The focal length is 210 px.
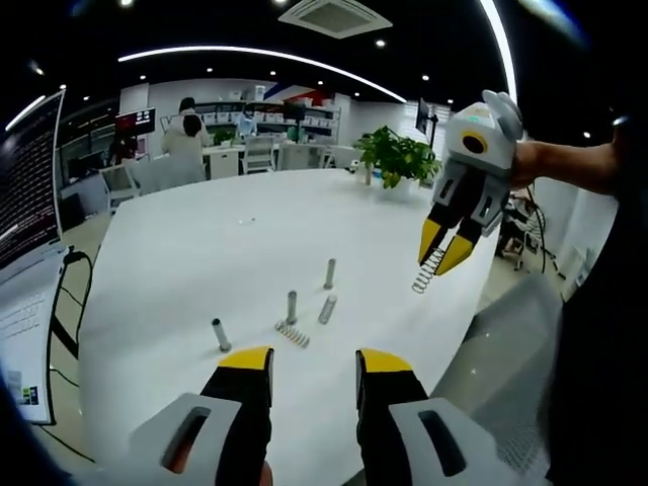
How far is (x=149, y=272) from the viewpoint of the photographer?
13.65 inches

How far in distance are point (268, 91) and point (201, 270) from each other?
21.060 ft

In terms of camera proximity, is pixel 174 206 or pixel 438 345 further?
pixel 174 206

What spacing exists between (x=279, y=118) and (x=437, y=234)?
6.133 meters

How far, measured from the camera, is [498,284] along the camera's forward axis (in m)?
1.982

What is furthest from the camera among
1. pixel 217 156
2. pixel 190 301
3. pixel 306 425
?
pixel 217 156

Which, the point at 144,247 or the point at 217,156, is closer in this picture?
the point at 144,247

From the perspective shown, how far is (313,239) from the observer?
1.749 ft

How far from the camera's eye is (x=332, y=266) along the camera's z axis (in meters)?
0.360

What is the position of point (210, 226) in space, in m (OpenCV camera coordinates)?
(-0.307, -0.075, 0.545)

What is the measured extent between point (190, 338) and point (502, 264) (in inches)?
147.99

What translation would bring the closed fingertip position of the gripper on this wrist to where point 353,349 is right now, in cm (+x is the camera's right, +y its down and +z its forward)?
(4.5, 7.7, 16.0)

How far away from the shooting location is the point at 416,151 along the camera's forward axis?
755 mm

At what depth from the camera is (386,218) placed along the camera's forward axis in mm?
723

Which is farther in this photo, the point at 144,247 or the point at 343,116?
the point at 343,116

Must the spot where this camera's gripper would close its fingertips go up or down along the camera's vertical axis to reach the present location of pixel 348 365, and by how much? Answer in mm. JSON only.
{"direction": "down", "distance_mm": 89}

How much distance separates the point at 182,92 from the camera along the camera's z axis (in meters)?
3.453

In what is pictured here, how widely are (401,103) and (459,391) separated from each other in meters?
7.217

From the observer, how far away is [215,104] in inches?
157.75

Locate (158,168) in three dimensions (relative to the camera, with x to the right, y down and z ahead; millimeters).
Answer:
(-895, -469, 876)

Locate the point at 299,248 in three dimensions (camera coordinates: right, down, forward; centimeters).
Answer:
(-4.6, -1.0, 48.9)

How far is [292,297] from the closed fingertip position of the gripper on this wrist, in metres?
0.166

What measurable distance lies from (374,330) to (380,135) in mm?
868

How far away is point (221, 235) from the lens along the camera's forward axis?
0.506 m

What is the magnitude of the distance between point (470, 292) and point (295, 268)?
405 millimetres

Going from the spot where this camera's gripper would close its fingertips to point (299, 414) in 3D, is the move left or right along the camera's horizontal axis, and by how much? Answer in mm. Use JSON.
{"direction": "left", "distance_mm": 26}

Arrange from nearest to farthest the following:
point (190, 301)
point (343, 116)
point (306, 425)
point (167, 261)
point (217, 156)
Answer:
point (306, 425) → point (190, 301) → point (167, 261) → point (217, 156) → point (343, 116)
